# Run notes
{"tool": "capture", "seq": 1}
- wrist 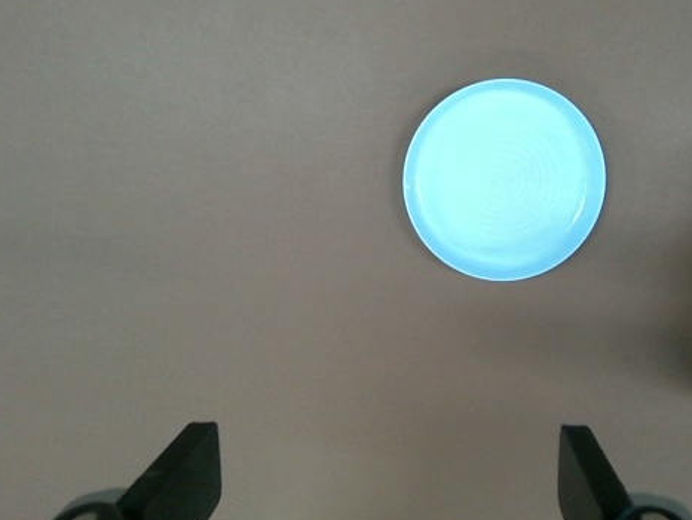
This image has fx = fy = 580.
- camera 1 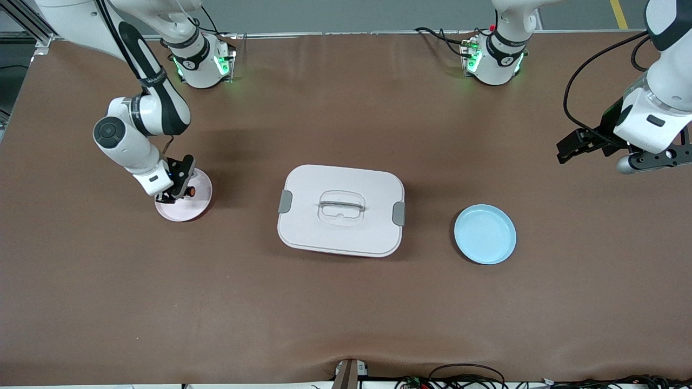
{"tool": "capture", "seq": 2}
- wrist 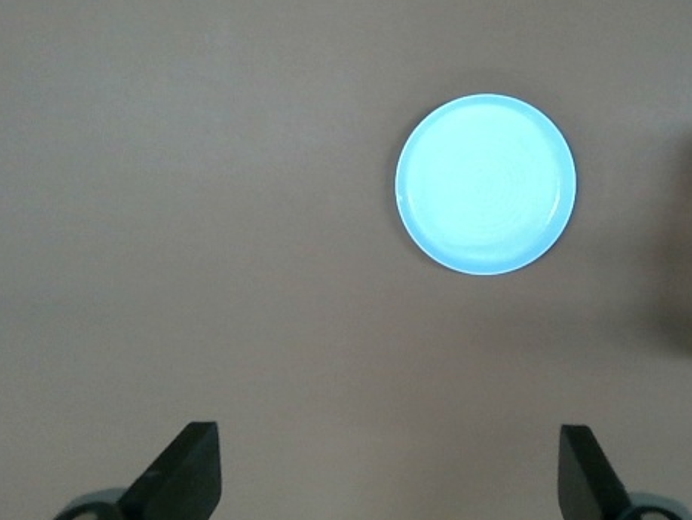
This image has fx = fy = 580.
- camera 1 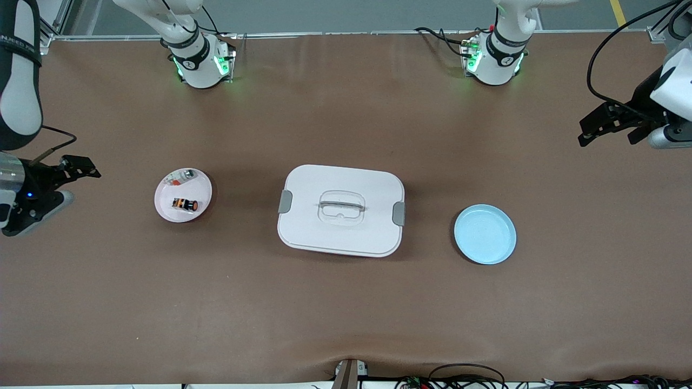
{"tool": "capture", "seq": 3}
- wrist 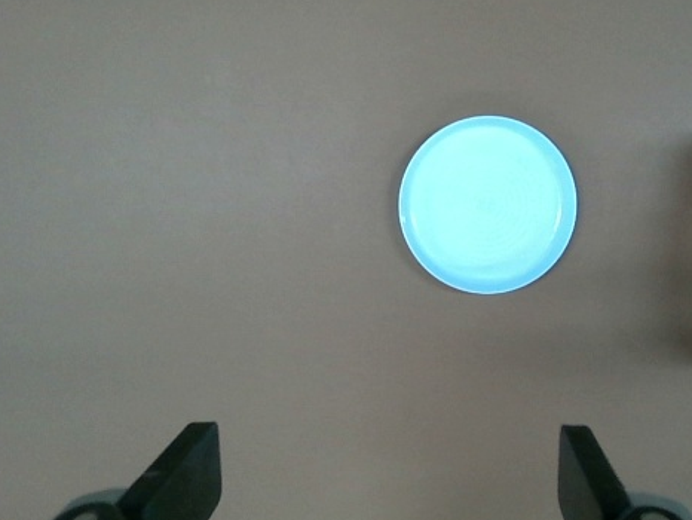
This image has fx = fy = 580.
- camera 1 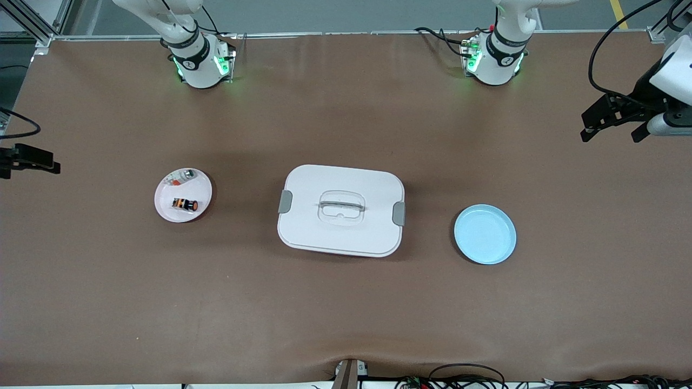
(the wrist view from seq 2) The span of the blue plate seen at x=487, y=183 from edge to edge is 7 inches.
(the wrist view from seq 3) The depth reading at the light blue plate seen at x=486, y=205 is 24 inches.
